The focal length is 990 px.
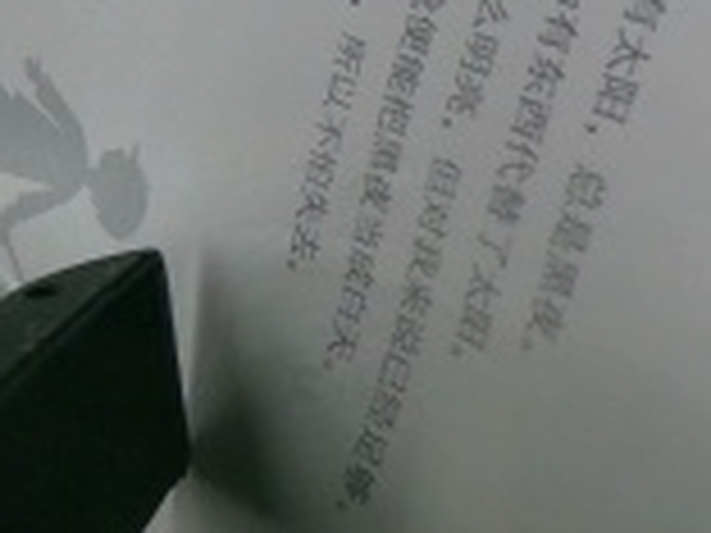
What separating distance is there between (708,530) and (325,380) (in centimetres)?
4.0

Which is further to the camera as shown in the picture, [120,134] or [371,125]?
[120,134]

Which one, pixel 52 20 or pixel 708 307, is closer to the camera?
pixel 708 307

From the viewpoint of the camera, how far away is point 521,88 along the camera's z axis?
0.281 feet

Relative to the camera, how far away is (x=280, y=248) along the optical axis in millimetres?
91

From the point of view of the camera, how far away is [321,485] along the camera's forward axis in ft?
0.327

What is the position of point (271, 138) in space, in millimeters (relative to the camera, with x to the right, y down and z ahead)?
(-7, -12, 93)

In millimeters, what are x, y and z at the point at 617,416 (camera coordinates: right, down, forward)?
(21, 12, 79)

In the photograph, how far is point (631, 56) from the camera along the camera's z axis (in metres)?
0.079

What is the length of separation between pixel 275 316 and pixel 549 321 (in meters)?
0.025

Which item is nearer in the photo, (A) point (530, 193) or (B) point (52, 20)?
(A) point (530, 193)

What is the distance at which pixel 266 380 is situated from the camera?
0.307ft

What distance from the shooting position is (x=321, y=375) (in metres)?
0.099

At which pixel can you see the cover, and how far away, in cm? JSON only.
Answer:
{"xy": [690, 129], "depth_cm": 7.5}

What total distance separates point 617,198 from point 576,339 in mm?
12

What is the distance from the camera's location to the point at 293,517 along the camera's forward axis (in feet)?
0.335

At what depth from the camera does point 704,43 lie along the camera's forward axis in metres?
0.075

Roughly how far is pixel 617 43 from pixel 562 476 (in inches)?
1.45
